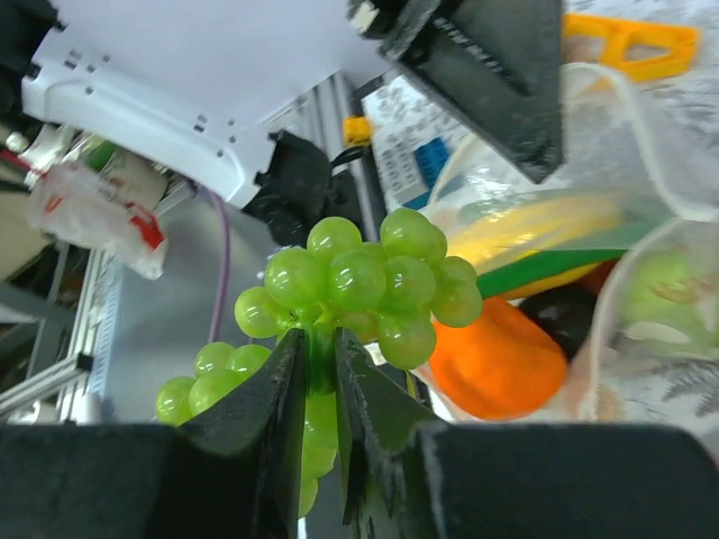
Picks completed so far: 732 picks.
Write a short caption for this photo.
Gripper holding green grapes
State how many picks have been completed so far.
So far, 732 picks have been completed.
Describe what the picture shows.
A dark gripper holds a bunch of green grapes, with clear bags of colourful items to the right and a grey surface with equipment to the left.
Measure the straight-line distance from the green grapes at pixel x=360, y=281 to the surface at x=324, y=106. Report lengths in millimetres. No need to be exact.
It comes to 606 mm.
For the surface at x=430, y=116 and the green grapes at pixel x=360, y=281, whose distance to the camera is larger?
The surface at x=430, y=116, by depth.
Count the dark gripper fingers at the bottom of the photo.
There are two dark gripper fingers.
